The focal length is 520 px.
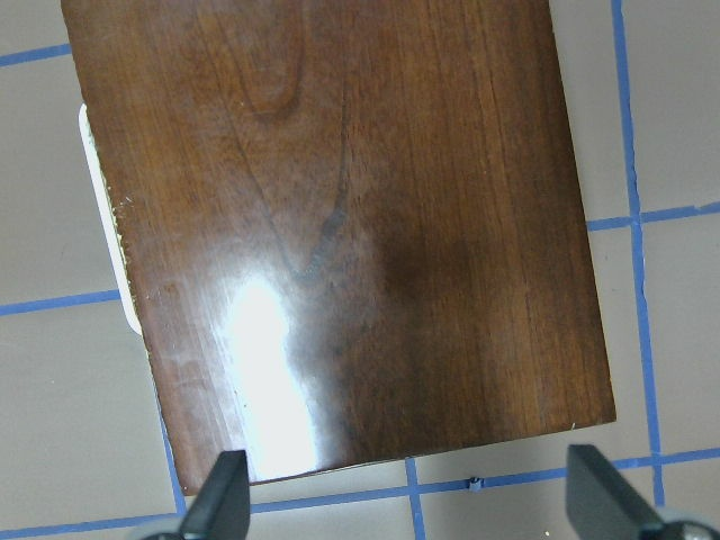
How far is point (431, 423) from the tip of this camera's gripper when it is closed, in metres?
0.14

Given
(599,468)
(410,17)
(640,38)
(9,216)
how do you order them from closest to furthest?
(599,468), (410,17), (640,38), (9,216)

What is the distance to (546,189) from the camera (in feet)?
0.93

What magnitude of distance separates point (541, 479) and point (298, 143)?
420 mm

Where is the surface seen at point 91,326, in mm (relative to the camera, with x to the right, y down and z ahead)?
(-273, 55, 525)

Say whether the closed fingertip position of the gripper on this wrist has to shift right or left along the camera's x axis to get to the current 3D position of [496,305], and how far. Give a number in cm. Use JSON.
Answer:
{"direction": "right", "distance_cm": 6.2}

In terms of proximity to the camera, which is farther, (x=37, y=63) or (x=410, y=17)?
(x=37, y=63)

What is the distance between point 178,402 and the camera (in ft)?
0.99

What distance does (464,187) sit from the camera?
286 mm

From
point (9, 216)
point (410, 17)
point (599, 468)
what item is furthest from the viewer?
point (9, 216)

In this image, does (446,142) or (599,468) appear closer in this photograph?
(599,468)

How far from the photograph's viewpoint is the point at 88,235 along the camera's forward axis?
1.690 ft

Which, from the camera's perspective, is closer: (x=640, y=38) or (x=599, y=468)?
(x=599, y=468)

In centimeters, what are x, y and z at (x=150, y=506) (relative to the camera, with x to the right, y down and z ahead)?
(-22.1, 24.4, 54.1)

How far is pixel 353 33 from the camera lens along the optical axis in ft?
0.92

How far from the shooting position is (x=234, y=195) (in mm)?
291

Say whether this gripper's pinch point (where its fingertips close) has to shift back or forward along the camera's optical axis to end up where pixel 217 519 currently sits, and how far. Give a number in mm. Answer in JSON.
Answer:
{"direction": "back", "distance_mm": 43}

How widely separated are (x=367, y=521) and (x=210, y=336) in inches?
13.06

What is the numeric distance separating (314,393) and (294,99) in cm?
16.5

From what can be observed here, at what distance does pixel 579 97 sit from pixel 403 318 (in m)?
0.32

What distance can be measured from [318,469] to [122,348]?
1.025 ft

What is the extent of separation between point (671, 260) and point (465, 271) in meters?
0.31

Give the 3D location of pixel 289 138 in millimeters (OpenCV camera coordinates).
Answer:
(-40, -73, 287)

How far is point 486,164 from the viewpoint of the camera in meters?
0.28

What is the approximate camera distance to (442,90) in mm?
281

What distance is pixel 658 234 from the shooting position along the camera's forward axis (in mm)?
492

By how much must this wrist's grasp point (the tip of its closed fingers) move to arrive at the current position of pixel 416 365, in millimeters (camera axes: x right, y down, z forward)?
(18, -5, 137)
